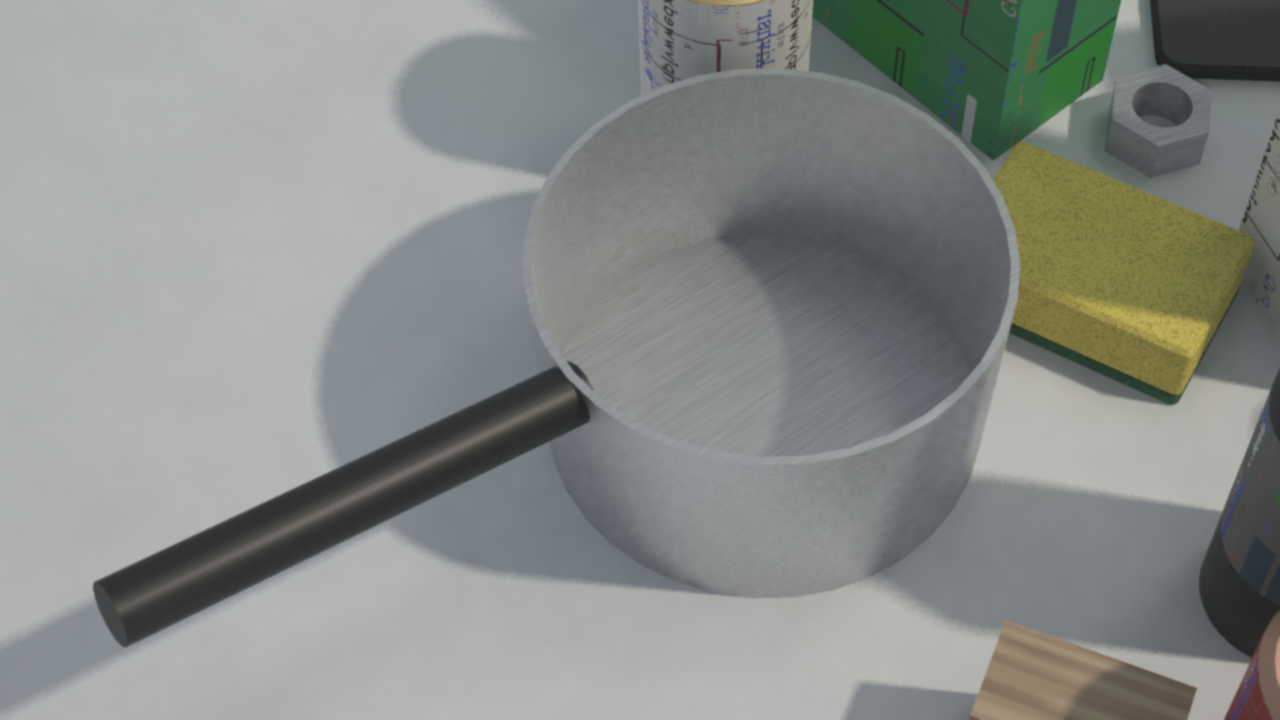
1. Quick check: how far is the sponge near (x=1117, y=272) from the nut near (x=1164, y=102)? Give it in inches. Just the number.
4.5
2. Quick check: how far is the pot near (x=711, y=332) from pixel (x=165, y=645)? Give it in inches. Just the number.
9.3
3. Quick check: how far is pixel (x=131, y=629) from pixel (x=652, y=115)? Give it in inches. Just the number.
10.8
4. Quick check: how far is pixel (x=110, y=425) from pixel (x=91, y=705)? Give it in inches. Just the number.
4.6
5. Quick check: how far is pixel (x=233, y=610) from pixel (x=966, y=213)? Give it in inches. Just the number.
11.8
